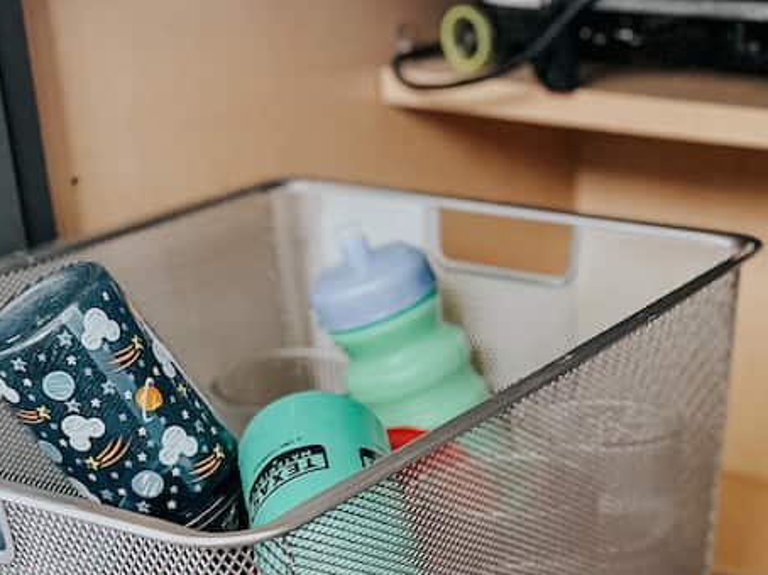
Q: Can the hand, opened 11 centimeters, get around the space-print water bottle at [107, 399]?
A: yes
